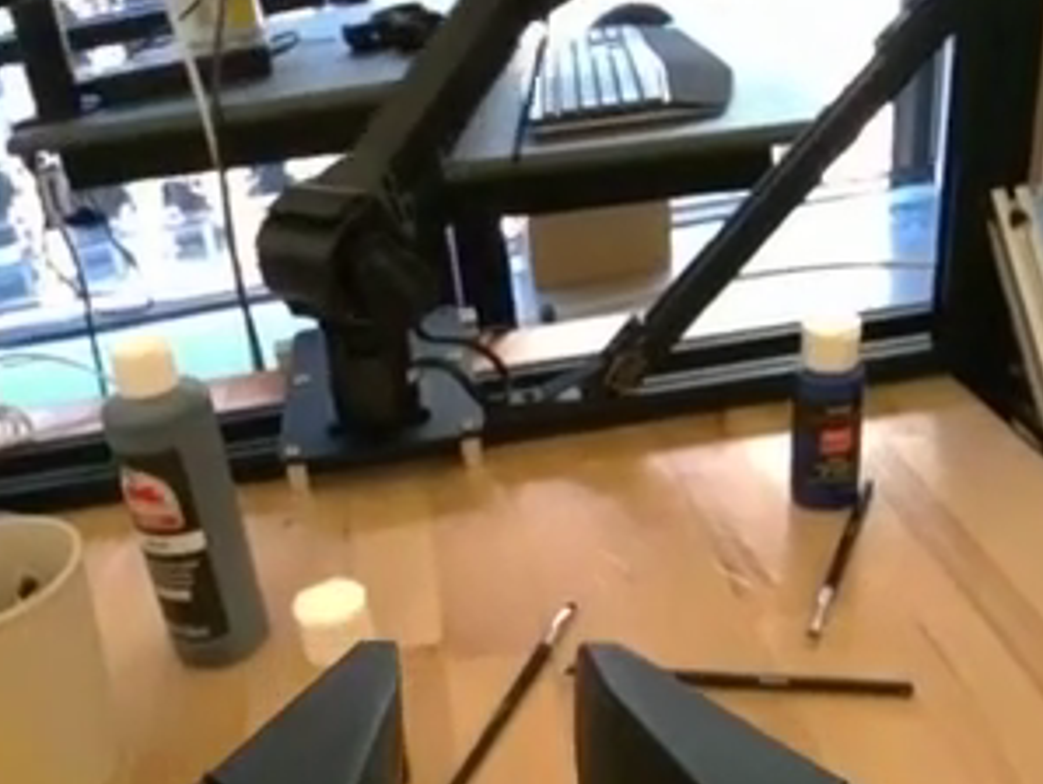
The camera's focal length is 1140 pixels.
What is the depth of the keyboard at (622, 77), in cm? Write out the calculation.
Real size ≈ 19.0 cm
Edges: (536, 86), (725, 67)
Size in the image = √((725 − 536)² + (86 − 67)²) = 190 px
Distance from the camera = focal length × real size ÷ size in the image = 1140 × 19.0 ÷ 190 = 114.0 cm
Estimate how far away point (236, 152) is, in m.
1.085
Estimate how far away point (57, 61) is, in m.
1.132
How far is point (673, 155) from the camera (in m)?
1.009
